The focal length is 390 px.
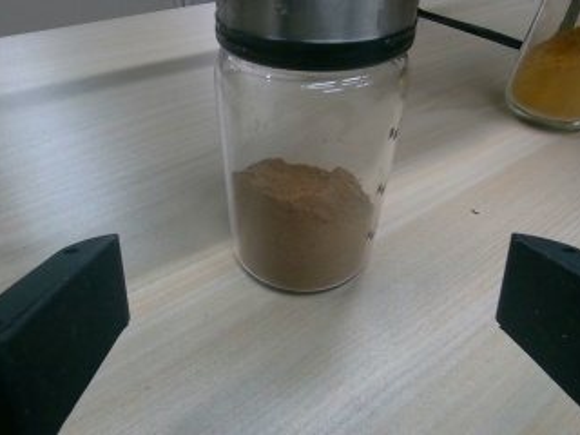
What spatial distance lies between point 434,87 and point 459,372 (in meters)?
0.264

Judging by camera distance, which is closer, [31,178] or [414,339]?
[414,339]

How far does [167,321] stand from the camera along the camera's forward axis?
0.156m

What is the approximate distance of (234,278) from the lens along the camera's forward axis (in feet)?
0.573

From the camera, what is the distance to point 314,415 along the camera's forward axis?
0.131 meters

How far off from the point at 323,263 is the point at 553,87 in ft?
0.747

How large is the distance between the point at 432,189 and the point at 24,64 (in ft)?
1.230

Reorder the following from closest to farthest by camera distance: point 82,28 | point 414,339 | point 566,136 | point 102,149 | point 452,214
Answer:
point 414,339 < point 452,214 < point 102,149 < point 566,136 < point 82,28

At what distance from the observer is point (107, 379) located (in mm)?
137

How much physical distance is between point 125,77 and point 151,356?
27.8 centimetres

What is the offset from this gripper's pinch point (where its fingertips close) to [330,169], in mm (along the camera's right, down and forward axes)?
(7, -24, 18)

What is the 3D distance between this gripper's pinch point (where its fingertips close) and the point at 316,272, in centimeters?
5.0

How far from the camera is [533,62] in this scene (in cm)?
27.6

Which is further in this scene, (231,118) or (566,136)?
(566,136)

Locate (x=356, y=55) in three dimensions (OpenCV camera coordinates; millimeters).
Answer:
(18, -45, 111)

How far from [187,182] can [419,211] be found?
5.15 inches

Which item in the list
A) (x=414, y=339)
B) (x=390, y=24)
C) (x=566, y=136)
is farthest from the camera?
(x=566, y=136)

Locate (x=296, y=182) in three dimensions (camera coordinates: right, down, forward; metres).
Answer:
(0.002, -0.012, 0.134)

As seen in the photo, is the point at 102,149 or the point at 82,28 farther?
the point at 82,28

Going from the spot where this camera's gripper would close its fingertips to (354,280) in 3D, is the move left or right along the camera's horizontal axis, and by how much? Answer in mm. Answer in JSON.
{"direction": "right", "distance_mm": 22}

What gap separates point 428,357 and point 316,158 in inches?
3.41

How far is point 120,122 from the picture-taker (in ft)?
0.914

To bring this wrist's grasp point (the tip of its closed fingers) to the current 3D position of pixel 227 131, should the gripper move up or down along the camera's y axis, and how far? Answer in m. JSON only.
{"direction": "up", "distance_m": 0.038}

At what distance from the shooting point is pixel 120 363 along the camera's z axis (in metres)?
0.142

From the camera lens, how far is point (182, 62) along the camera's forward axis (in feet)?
1.215

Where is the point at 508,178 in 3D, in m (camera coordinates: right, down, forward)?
(0.132, -0.024, 0.240)

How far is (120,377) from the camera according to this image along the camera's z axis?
138mm
